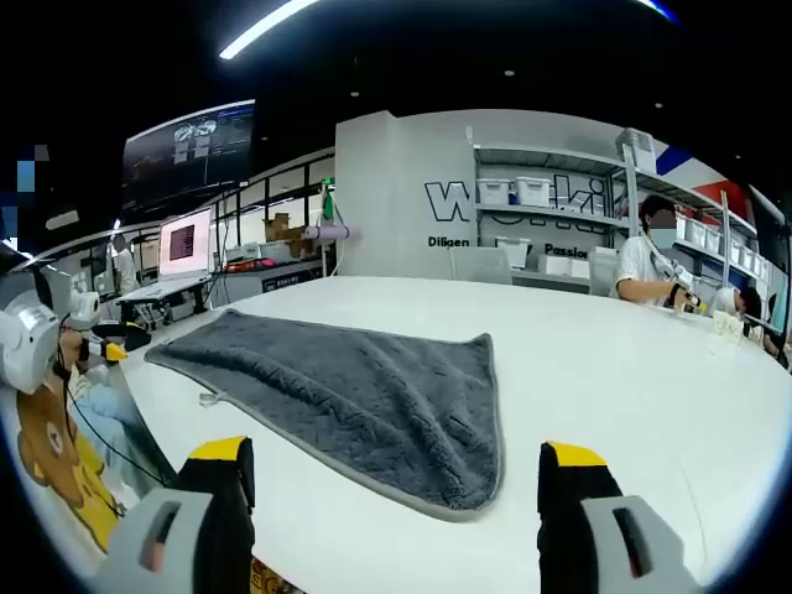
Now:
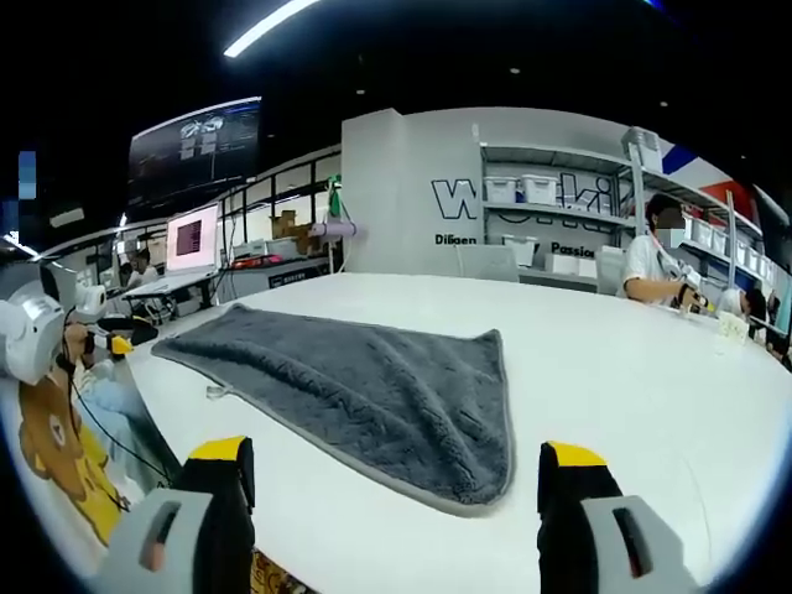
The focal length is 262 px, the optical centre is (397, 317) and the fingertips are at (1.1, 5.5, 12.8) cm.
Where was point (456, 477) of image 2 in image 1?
[445, 482]
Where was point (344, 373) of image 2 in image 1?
[335, 379]
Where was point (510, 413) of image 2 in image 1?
[500, 419]
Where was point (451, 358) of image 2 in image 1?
[442, 363]
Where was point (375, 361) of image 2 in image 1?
[366, 367]
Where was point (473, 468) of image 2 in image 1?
[462, 474]
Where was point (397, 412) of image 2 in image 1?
[388, 418]
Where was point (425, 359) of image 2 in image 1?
[416, 364]
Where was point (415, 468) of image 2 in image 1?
[405, 473]
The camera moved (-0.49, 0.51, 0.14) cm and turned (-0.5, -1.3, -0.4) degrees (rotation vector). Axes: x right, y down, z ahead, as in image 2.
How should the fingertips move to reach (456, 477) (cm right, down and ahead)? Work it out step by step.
In image 1: (445, 482)
Lens distortion: too large to triangulate
Depth by eye: about 17.1 cm
Right of the camera: about 4.5 cm
Down from the camera: about 12.3 cm
Offset = (right, down, depth) - fingertips = (4.5, 12.3, 17.1) - (1.1, 5.5, 12.8) = (3.4, 6.8, 4.3) cm
Is that point where the fingertips would close? no
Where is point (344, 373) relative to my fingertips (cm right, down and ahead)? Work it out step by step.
In image 1: (335, 379)
Lens distortion: small
Without the rotation = (335, 379) rotated by (0.5, 1.3, 0.4) degrees = (341, 376)
Parallax in x = 341 - 344 = -3 px, too small to triangulate
Depth by eye: about 33.4 cm
Right of the camera: about -7.0 cm
Down from the camera: about 7.4 cm
Offset = (right, down, depth) - fingertips = (-7.0, 7.4, 33.4) - (1.1, 5.5, 12.8) = (-8.1, 1.9, 20.6) cm
Is that point where the fingertips would close? no
